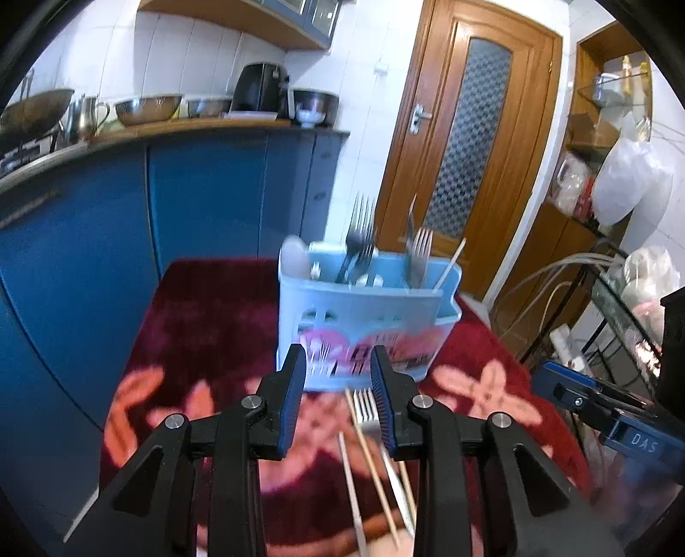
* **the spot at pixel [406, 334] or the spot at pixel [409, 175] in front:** The spot at pixel [406, 334].
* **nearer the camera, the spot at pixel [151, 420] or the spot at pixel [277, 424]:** The spot at pixel [277, 424].
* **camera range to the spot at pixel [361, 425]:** 24.5 cm.
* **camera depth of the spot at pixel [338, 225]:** 172.6 cm.
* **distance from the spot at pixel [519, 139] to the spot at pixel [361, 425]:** 161.0 cm.
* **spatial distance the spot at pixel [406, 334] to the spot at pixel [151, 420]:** 27.4 cm.
